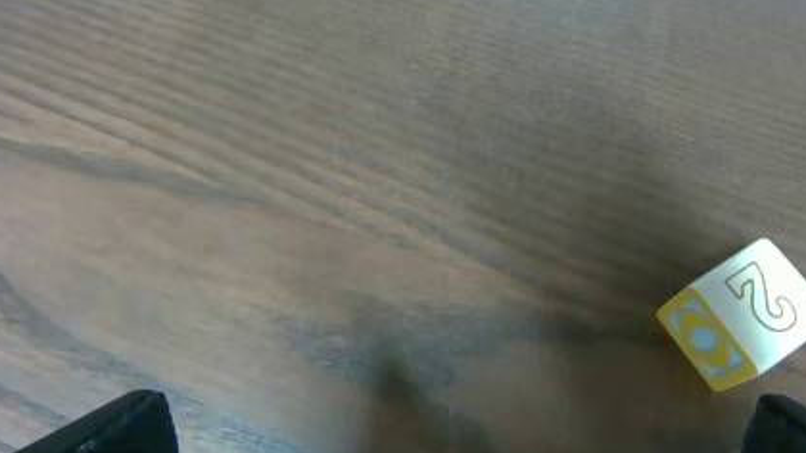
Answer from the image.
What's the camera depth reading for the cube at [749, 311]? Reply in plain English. The camera's distance to the cube at [749, 311] comes out to 17 cm.
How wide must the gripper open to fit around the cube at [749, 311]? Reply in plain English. From the image, the width of the cube at [749, 311] is estimated at 4 cm.
